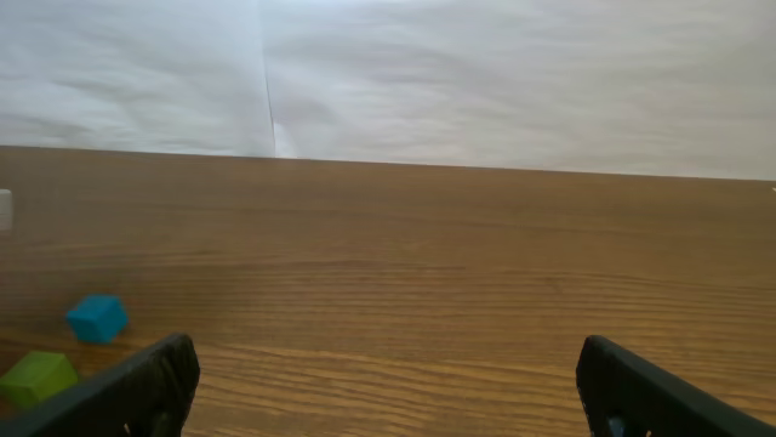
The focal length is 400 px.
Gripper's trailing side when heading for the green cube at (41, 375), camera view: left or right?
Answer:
Right
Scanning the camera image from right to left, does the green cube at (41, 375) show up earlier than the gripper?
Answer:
No
